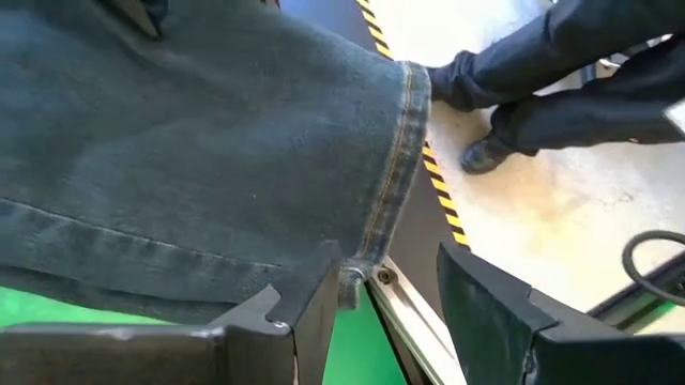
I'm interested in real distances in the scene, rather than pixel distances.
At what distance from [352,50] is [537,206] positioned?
3.863 feet

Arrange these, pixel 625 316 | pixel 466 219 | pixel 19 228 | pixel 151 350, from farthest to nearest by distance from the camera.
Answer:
pixel 466 219
pixel 625 316
pixel 19 228
pixel 151 350

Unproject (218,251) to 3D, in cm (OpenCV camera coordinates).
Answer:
(-6.9, 3.1, 18.9)

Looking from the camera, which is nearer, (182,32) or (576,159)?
(182,32)

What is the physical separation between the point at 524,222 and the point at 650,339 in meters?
1.267

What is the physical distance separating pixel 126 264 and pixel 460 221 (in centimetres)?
105.7

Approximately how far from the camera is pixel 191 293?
0.594 feet

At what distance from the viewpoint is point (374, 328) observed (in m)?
0.224

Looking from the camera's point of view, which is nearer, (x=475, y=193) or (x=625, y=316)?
(x=625, y=316)

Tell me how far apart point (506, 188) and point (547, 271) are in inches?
11.92

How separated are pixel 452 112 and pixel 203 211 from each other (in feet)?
3.724

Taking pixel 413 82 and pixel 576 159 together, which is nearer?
pixel 413 82

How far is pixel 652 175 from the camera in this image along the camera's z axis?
1311 millimetres

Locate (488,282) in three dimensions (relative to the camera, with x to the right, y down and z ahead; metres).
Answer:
(0.030, 0.018, 0.073)

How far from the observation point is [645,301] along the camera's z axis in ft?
0.811

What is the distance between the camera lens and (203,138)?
8.21 inches

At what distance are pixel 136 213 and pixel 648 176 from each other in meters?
1.693

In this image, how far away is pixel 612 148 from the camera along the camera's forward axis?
130.0cm

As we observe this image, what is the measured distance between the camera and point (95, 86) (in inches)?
8.05

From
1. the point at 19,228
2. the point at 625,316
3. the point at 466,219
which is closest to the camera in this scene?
the point at 19,228

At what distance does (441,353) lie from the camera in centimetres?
17.6

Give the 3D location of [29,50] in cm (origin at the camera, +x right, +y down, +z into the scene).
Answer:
(-18.1, -8.3, 19.7)

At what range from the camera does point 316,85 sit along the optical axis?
214 millimetres
